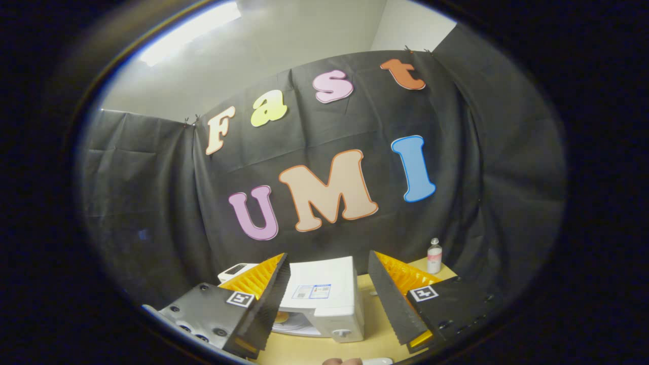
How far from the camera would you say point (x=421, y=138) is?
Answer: 23.1 inches
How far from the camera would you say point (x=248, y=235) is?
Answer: 28.9 inches
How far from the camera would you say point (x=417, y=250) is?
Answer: 24.3 inches
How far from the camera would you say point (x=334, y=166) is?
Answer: 25.4 inches
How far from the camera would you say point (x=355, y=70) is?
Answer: 24.0 inches
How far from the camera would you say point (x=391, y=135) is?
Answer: 23.8 inches
